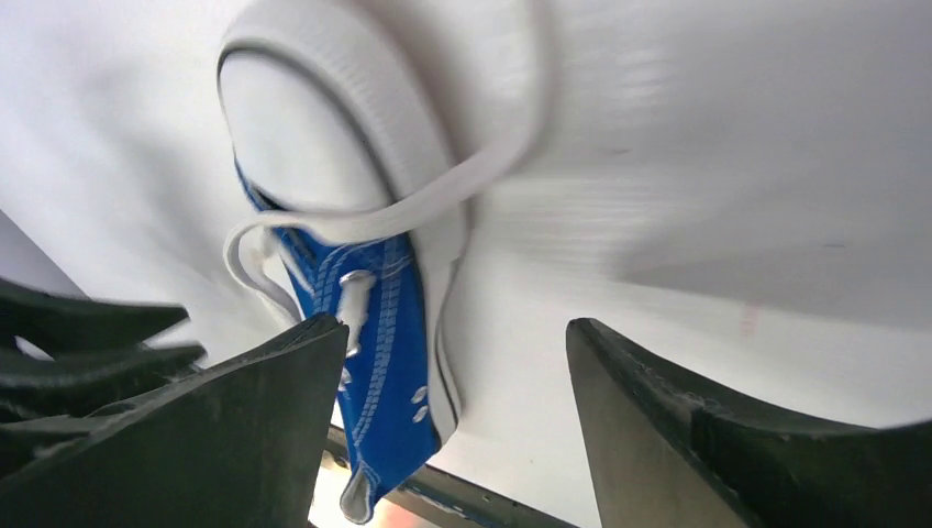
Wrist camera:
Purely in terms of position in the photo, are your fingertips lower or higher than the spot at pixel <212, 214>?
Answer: lower
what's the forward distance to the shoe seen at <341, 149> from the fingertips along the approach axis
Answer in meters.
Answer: 0.029 meters
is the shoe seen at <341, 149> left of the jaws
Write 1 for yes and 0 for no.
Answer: 1
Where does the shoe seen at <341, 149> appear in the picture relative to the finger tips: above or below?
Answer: above
